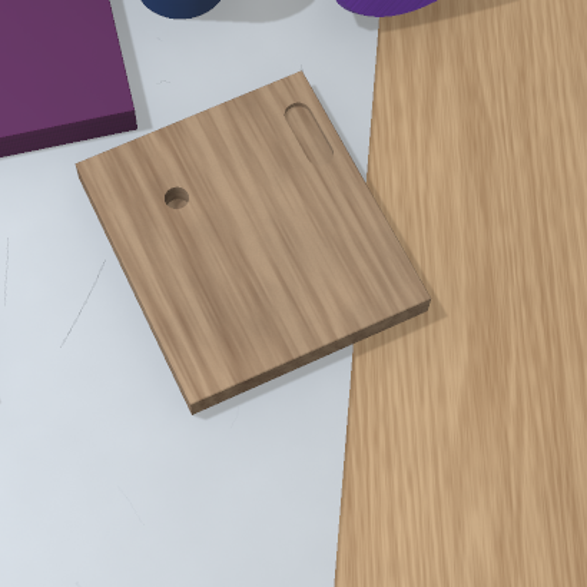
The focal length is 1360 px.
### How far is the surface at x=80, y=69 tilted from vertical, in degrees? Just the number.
90

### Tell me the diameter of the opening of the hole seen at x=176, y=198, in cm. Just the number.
1.2

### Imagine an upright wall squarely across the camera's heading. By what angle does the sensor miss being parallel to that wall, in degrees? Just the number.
66

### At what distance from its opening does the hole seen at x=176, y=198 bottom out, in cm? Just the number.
1.3

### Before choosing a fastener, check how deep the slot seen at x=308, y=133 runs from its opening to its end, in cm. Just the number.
0.4

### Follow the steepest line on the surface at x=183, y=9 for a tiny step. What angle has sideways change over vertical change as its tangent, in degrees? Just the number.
7

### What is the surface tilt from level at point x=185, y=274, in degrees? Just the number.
0

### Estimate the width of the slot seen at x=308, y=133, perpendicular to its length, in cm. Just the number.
1.4

